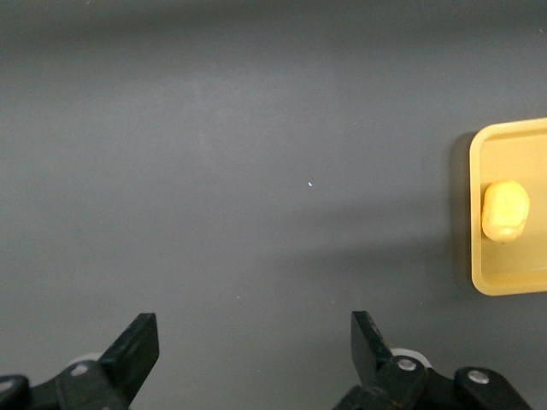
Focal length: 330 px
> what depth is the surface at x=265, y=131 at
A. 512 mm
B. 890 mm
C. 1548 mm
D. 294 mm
A. 512 mm
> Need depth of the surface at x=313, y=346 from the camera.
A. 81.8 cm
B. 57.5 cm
B. 57.5 cm
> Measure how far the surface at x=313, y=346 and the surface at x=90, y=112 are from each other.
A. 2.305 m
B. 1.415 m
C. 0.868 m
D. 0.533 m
D. 0.533 m
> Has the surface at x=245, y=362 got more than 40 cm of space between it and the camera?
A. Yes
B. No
A. Yes
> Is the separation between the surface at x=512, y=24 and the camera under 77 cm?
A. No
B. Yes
B. Yes
